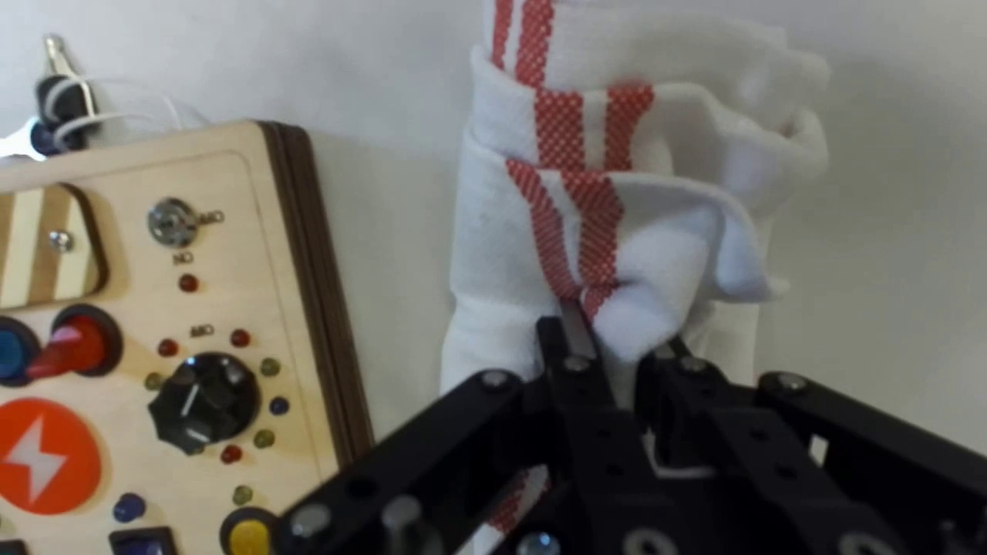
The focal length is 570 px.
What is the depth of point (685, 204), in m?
0.133
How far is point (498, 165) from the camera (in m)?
0.137
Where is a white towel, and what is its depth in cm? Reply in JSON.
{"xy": [645, 141], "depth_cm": 13.2}
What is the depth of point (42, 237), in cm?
16.1
